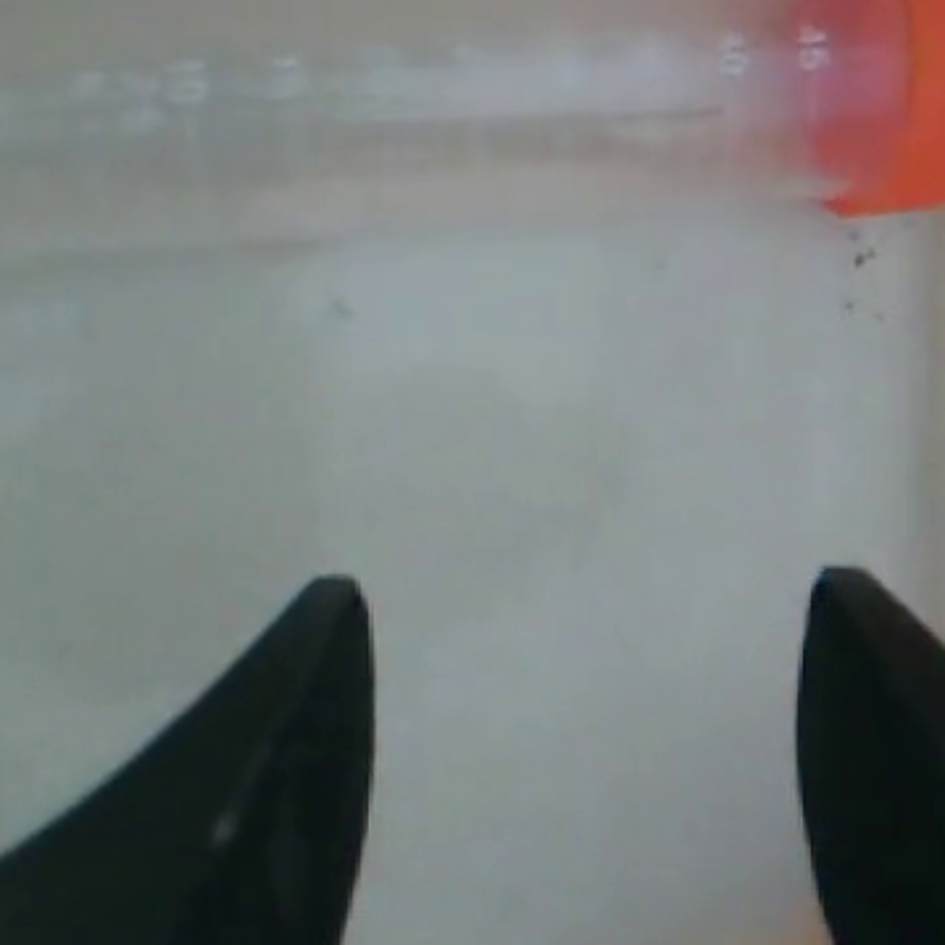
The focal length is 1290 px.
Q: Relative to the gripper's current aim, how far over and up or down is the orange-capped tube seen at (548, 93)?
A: The sideways and vertical offset from the gripper's axis to the orange-capped tube seen at (548, 93) is 0.4 centimeters to the left and 4.5 centimeters up.
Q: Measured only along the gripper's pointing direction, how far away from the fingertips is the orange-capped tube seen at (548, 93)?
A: Along the tool axis, the orange-capped tube seen at (548, 93) sits beyond the tool tip by 4.5 centimeters.
